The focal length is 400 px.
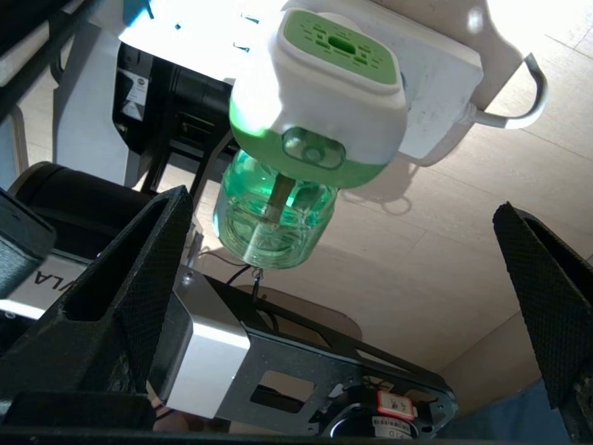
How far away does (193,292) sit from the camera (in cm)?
38.0

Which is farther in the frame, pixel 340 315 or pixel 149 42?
pixel 340 315

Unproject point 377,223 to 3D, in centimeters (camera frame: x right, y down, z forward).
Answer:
(27.0, 0.3, 135.7)

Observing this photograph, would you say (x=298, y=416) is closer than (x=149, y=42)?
No

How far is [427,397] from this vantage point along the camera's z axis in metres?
0.41

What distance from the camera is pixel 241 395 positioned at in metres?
0.42

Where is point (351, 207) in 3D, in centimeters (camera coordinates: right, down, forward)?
(18.0, -4.8, 133.0)

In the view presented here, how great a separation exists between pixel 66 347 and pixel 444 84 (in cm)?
18.6

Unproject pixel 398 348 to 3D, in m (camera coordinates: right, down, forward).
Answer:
(0.467, 0.583, 1.842)

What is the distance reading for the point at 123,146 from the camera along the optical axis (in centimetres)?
90.7

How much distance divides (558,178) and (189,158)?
102.9 cm

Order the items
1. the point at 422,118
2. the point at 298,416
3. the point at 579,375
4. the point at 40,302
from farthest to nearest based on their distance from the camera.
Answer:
the point at 298,416, the point at 40,302, the point at 422,118, the point at 579,375

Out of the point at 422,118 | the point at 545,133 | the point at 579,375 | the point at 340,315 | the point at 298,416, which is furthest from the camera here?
the point at 340,315

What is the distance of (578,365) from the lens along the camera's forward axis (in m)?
0.08

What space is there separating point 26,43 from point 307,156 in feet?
0.30

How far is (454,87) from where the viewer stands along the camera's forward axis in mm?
190

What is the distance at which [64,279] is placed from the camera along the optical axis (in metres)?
0.34

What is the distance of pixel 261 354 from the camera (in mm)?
382

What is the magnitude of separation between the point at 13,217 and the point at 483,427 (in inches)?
65.45

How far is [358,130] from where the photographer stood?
114mm

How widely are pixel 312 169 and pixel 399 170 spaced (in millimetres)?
1130

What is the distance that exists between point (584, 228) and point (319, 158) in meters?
1.45

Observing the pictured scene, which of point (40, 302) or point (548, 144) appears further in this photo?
point (548, 144)
